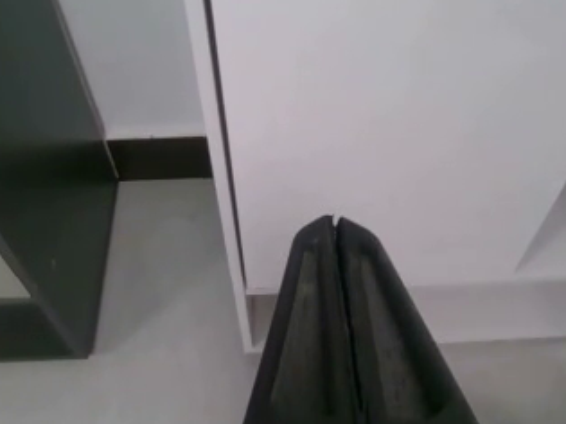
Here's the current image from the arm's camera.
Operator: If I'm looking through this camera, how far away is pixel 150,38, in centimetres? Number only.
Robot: 53.1
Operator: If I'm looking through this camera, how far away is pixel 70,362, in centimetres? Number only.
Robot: 52.6
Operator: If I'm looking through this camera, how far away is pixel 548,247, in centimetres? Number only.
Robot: 45.9
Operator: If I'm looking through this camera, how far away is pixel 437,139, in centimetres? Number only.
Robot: 32.0
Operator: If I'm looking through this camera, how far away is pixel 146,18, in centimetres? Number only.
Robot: 51.7
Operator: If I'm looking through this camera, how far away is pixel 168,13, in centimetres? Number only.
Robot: 51.4
